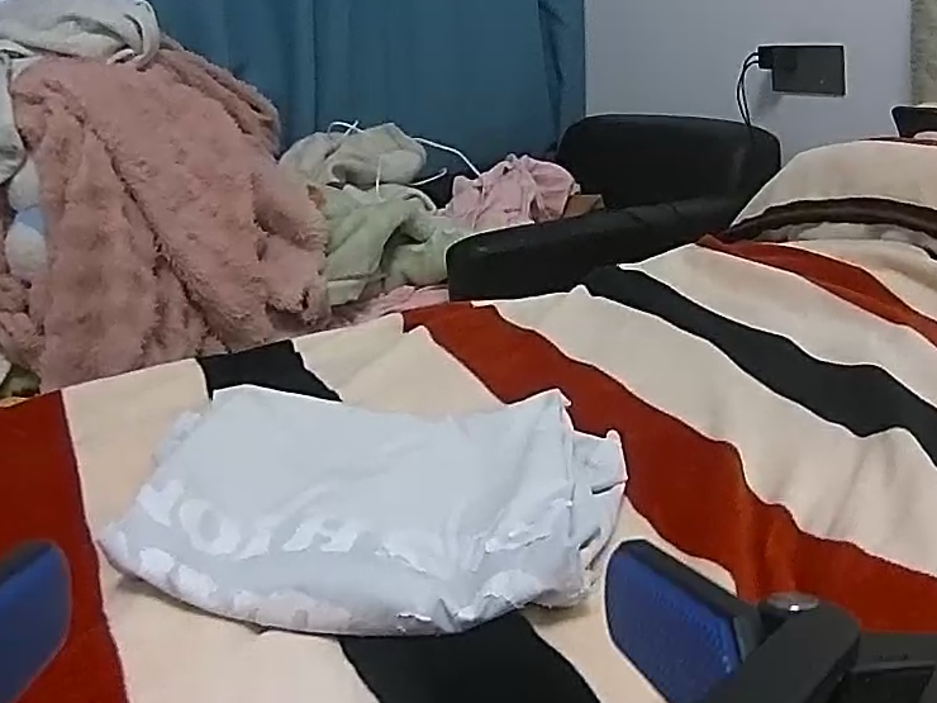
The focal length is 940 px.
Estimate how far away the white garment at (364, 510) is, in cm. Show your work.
Real size: about 27.4 cm
Opposite edges: (129, 507), (617, 515)
Size in the image = sqrt((617 - 129)^2 + (515 - 507)^2) = 488 px
Depth = focal length * real size / size in the image = 940 * 27.4 / 488 = 52.8 cm
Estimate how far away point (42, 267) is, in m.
1.21
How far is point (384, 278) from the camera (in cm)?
140.0
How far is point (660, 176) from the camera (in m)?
1.71
